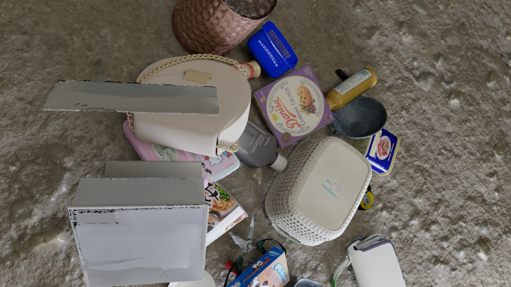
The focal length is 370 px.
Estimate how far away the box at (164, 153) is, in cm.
69.5
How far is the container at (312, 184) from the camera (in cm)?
82.1
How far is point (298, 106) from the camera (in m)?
0.822
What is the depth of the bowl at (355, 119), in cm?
92.8
